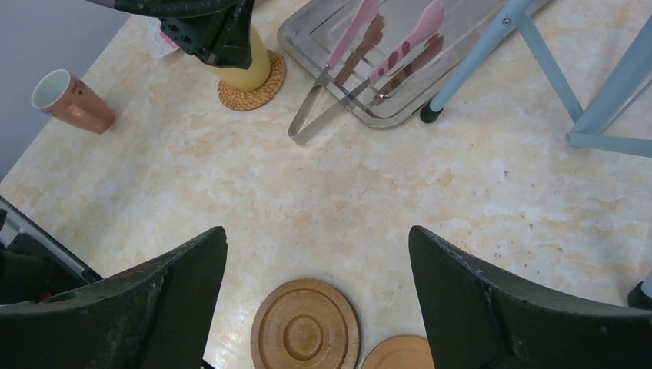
In camera coordinates, the pinkish-brown cup near (x=73, y=100) has a depth of eighteen inches.
The actual distance between pixel (x=54, y=275) and the pinkish-brown cup near (x=73, y=100) is close to ten inches.
The 3D distance between pixel (x=451, y=217) and pixel (x=66, y=170) comes to twenty-three inches.
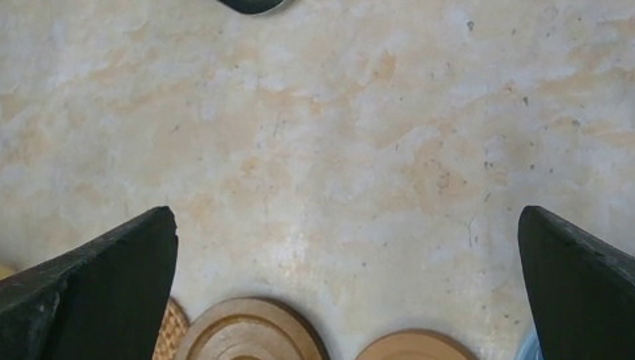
In camera coordinates, the tabletop near (x=397, y=121) has a depth of fourteen inches.
The actual distance between pixel (x=618, y=233) and the tabletop near (x=397, y=121) is close to five inches.
The 3D distance between pixel (x=93, y=197) and pixel (x=366, y=166) comes to nine inches.
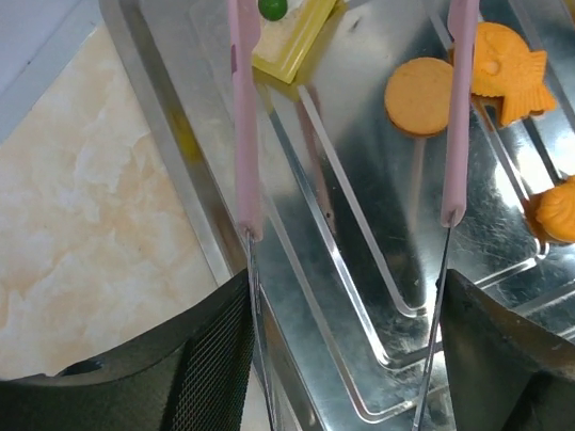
In camera coordinates, the fish-shaped biscuit near (x=513, y=67) has a depth of nine inches.
The actual distance between the fish-shaped biscuit near (x=513, y=67) and the yellow wedge near (x=292, y=19) is close to five inches.
The 3D distance between the metal tray near (x=369, y=233) and the round orange biscuit near (x=419, y=96) comes to three inches.
